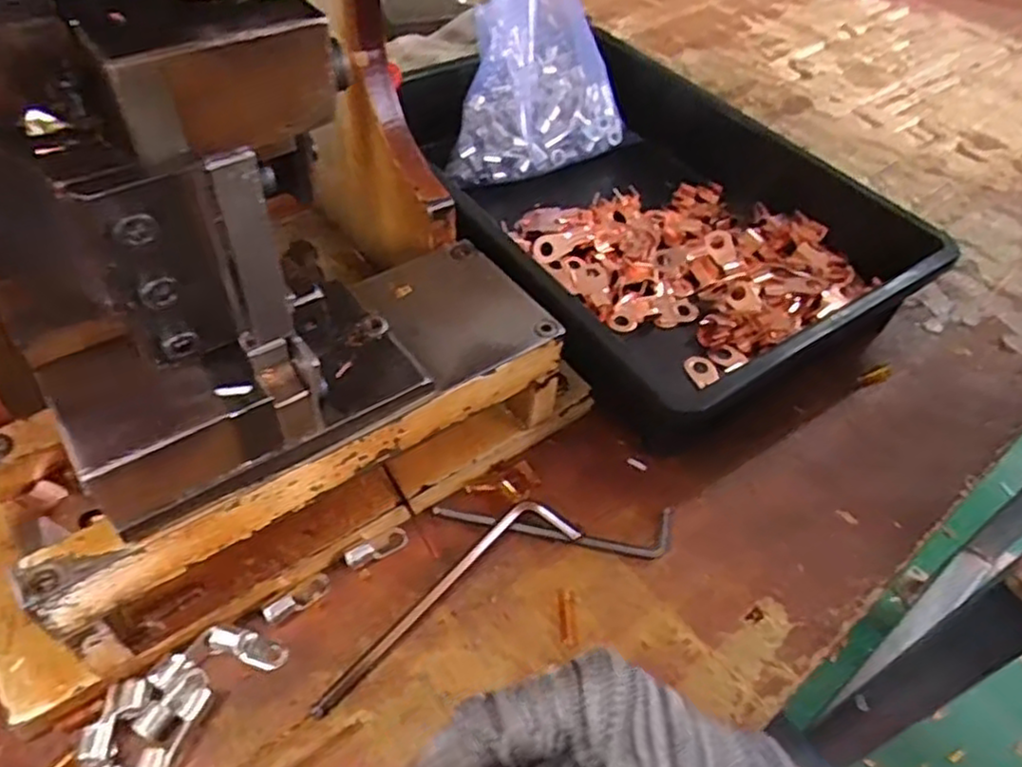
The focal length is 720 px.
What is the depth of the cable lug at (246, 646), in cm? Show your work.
Endpoints: (206, 634), (287, 660)
Real span ≈ 3.7 cm
Span in pixels = √((287 − 206)² + (660 − 634)²) = 85 px
Depth = focal length × real span ÷ span in pixels = 720 × 3.7 ÷ 85 = 31.3 cm
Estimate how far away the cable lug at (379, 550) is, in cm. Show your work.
Endpoints: (344, 563), (406, 534)
Real span ≈ 3.4 cm
Span in pixels = √((406 − 344)² + (563 − 534)²) = 68 px
Depth = focal length × real span ÷ span in pixels = 720 × 3.4 ÷ 68 = 36.0 cm
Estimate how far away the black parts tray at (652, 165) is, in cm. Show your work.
Endpoints: (406, 73), (848, 340)
Real span ≈ 34.9 cm
Span in pixels = √((848 − 406)² + (340 − 73)²) = 516 px
Depth = focal length × real span ÷ span in pixels = 720 × 34.9 ÷ 516 = 48.7 cm
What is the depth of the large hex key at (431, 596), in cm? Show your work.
Endpoints: (311, 708), (575, 526)
Real span ≈ 14.9 cm
Span in pixels = √((575 − 311)² + (708 − 526)²) = 321 px
Depth = focal length × real span ÷ span in pixels = 720 × 14.9 ÷ 321 = 33.4 cm
